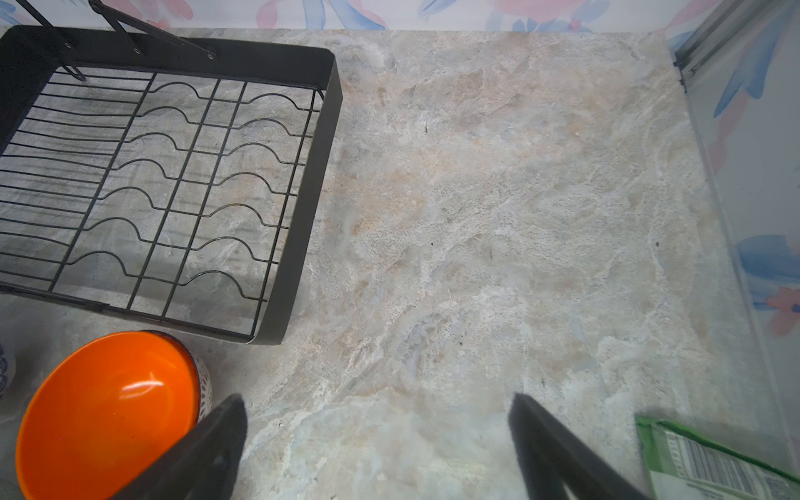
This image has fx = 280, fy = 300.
Prompt: Please tell me if, in the camera image, the end effector must shift up or down to be aimed at the plain orange bowl seen at (108,411). Format: JSON
Response: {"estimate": "down"}

